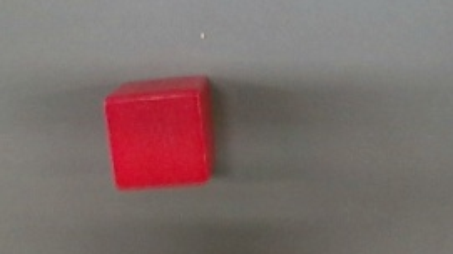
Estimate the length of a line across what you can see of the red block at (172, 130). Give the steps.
Real size ≈ 5.1 cm
Opposite edges: (109, 136), (210, 128)
Apparent size = sqrt((210 - 109)^2 + (136 - 128)^2) = 101 px
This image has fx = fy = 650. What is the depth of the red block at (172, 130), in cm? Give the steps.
Depth = focal length * real size / apparent size = 650 * 5.1 / 101 = 32.8 cm
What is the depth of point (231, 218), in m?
0.388
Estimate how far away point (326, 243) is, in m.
0.388
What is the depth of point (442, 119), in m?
0.364
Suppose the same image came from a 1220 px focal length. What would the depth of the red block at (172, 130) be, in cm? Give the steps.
Depth = focal length * real size / apparent size = 1220 * 5.1 / 101 = 61.6 cm
